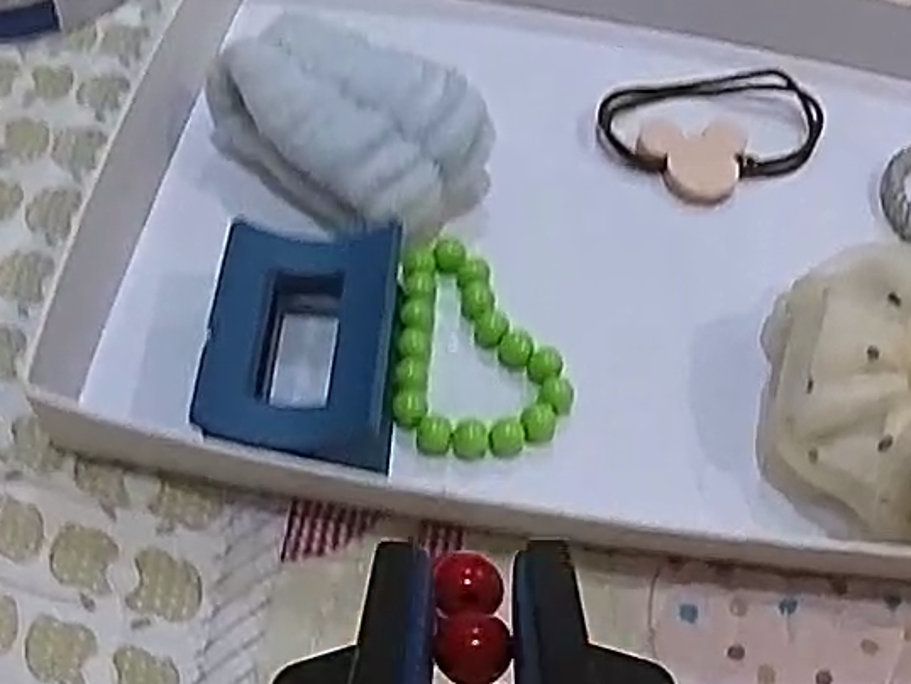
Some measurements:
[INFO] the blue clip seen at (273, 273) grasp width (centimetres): 4.7
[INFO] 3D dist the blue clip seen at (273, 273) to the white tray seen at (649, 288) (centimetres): 11.2
